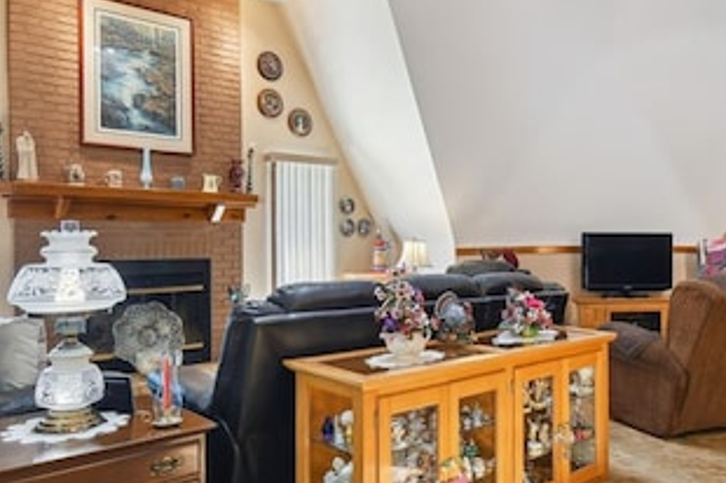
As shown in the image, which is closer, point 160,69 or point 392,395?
point 392,395

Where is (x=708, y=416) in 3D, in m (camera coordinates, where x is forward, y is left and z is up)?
(3.66, -2.02, -1.02)

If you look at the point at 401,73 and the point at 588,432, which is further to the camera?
the point at 401,73

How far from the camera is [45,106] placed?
544 cm

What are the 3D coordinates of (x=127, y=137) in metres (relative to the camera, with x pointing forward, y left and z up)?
(5.79, 1.89, 0.86)

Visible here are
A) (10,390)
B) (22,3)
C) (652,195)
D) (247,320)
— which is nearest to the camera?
(247,320)

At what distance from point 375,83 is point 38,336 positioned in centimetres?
342

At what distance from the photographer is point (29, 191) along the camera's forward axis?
5.13 meters

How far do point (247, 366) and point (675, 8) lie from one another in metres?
4.40

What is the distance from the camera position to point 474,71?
17.5 feet

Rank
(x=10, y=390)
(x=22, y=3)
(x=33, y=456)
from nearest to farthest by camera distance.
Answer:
(x=33, y=456), (x=10, y=390), (x=22, y=3)

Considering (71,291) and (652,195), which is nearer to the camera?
(71,291)

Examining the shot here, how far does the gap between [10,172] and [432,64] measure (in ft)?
10.7

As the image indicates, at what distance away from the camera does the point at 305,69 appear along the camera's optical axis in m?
6.76

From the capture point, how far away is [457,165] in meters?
5.91

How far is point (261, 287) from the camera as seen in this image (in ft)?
21.8

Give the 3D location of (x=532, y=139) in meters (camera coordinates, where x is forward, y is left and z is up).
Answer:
(5.85, -1.55, 0.92)

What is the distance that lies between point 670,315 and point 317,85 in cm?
430

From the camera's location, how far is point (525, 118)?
5.69 metres

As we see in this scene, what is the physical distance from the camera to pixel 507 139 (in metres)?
5.80

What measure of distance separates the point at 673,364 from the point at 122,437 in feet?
9.31

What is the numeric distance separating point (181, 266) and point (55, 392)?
12.4 ft

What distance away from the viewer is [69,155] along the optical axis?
5541 millimetres
